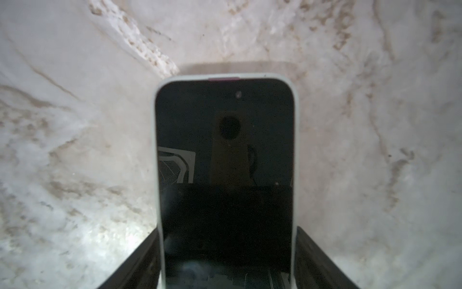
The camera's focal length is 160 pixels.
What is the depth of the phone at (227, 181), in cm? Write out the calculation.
True size ≈ 7.6 cm
Opposite edges: (157, 181), (296, 181)
Size in the image = 296 - 157 = 139 px
Distance from the camera = focal length × true size / size in the image = 160 × 7.6 / 139 = 8.7 cm
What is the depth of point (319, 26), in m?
0.089
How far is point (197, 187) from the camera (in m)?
0.088
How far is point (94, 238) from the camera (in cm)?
9.7
